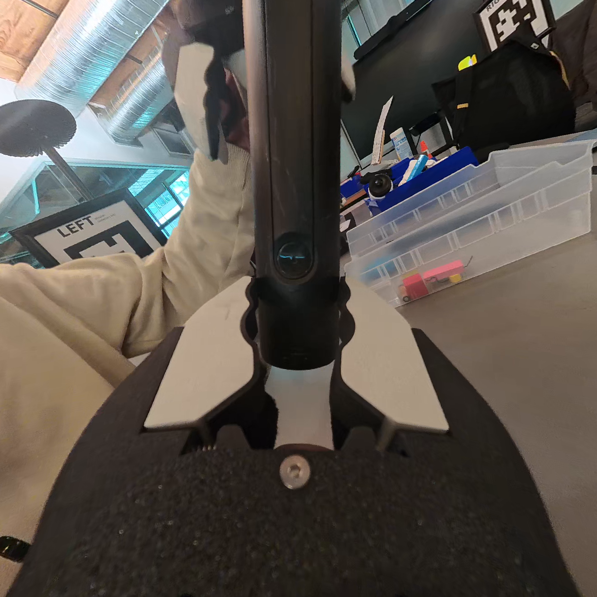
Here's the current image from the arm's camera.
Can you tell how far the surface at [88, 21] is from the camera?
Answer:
1991 mm from the camera.
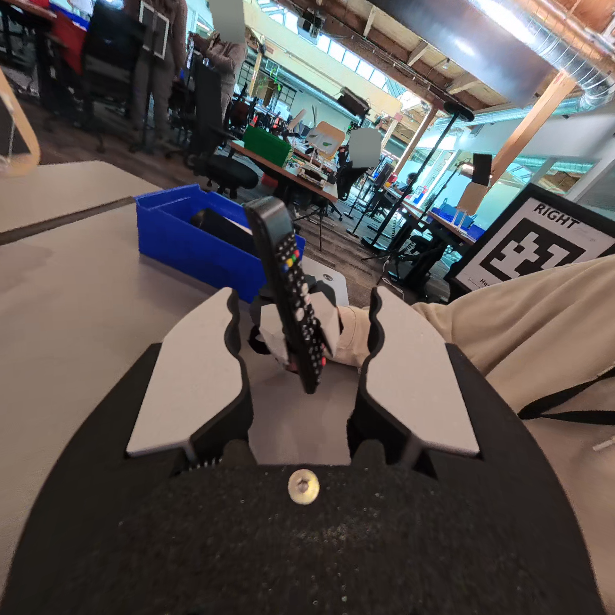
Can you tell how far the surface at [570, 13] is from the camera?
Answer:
2591 mm from the camera.
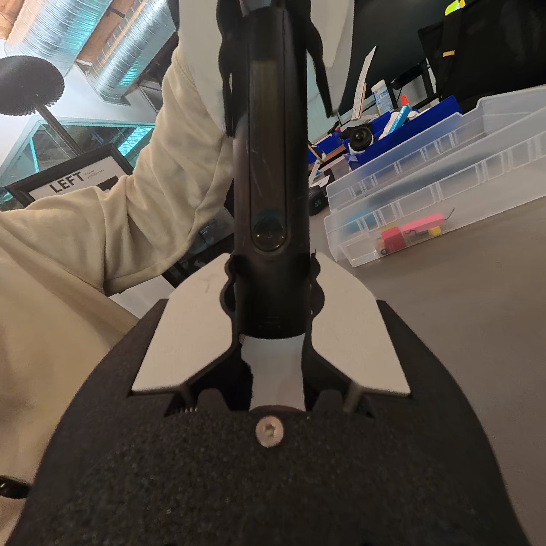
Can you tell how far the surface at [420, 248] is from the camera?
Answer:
322 mm from the camera.
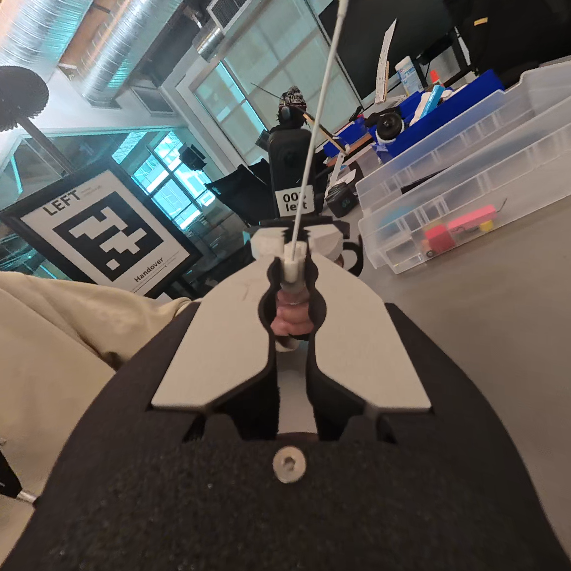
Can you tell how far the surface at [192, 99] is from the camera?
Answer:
4658 mm from the camera.
